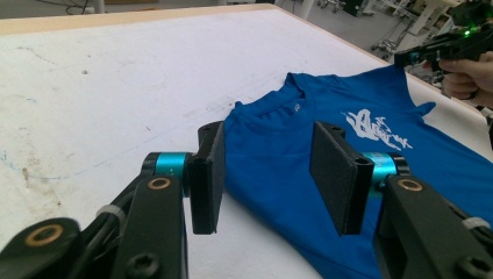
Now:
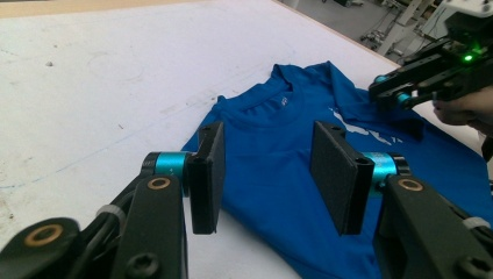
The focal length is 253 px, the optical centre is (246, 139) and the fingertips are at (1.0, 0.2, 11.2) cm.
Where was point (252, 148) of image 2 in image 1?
[267, 150]
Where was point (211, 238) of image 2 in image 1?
[230, 230]
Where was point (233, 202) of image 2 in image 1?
[250, 197]
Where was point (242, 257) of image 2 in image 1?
[259, 248]
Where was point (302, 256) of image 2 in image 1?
[315, 248]
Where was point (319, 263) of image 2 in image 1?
[330, 255]
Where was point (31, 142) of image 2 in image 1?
[72, 140]
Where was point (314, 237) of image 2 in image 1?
[326, 232]
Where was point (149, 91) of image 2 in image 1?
[172, 96]
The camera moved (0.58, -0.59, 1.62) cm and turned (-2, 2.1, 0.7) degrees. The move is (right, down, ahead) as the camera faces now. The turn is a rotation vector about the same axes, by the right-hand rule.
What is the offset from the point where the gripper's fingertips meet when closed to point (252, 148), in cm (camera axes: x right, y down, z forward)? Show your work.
In image 1: (267, 150)
Lens distortion: small
Without the rotation = (267, 150) rotated by (2, -2.1, -0.7) degrees = (258, 141)
Parallax in y = 141 - 148 = -7 px, too small to triangulate
Estimated depth ≈ 22.5 cm
Right of the camera = (x - centre x) · depth / focal length = (252 - 246) · 22.5 / 253 = 0.5 cm
Down from the camera = (y - centre y) · depth / focal length = (148 - 139) · 22.5 / 253 = 0.8 cm
From the fingertips = (right, down, depth) - fingertips = (0.5, 0.8, 22.5) - (1.0, 0.2, 11.2) = (-0.5, 0.6, 11.3) cm
Would closing now pinch that exact spot? no
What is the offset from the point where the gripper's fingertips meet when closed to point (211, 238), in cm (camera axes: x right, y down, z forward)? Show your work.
In image 1: (230, 230)
Lens distortion: small
Without the rotation = (230, 230) rotated by (2, -2.1, -0.7) degrees = (222, 221)
Parallax in y = 221 - 238 = -17 px
Pixels from centre = 221 - 139 = 82 px
Depth = (focal length · move down - pixels from centre · move ahead) / parallax = (253 · (-0.59) - 82 · 1.62) / (-17) = (-149.27 - 132.84) / (-17) = -282.11 / (-17) = 16.6 cm
Right of the camera = (x - centre x) · depth / focal length = (211 - 246) · 16.6 / 253 = -2.3 cm
Down from the camera = (y - centre y) · depth / focal length = (238 - 139) · 16.6 / 253 = 6.5 cm
From the fingertips = (right, down, depth) - fingertips = (-2.3, 6.5, 16.6) - (1.0, 0.2, 11.2) = (-3.3, 6.3, 5.4) cm
Would closing now pinch that exact spot? no
